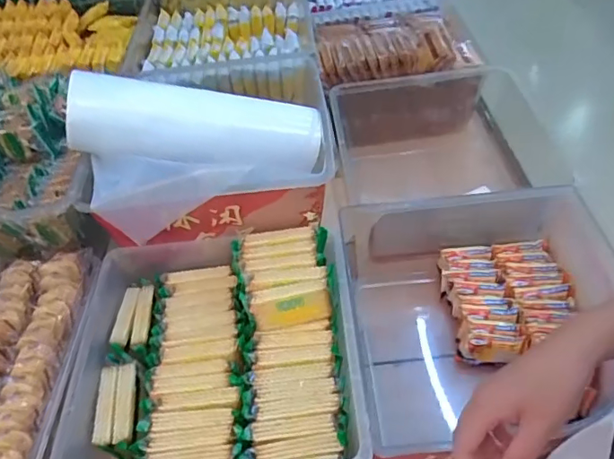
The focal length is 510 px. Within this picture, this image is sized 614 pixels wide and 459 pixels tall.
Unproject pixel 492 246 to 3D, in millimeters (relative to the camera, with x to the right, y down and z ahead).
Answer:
(261, 23, 713)

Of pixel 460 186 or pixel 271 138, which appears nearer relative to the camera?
pixel 271 138

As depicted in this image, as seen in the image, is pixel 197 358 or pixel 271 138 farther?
pixel 271 138

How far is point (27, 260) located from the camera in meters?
0.634

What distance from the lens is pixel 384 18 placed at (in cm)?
106.2

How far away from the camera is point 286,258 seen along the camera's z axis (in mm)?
594

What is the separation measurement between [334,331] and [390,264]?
233 millimetres

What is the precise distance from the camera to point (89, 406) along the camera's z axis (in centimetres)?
54.2

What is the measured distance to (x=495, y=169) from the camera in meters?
0.965

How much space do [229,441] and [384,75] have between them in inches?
24.50

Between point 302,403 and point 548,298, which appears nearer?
point 302,403

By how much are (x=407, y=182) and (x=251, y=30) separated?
1.333 feet

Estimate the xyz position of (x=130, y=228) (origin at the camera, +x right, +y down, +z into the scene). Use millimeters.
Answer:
(-205, -2, 587)

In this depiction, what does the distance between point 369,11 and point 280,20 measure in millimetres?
243

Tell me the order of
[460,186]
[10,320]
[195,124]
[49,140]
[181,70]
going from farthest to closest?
[460,186] > [181,70] > [49,140] > [195,124] > [10,320]

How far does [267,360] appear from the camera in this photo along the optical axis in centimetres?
56.3

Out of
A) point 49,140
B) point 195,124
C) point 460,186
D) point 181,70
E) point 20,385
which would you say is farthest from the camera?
point 460,186

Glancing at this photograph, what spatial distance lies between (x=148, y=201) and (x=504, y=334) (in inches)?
17.83

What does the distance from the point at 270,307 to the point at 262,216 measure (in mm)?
116

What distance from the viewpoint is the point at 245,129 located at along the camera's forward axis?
2.126 ft

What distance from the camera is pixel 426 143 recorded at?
0.976 m

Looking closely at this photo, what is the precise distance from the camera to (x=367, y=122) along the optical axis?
950mm

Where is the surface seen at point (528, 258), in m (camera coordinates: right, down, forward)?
(0.304, 0.040, 0.696)
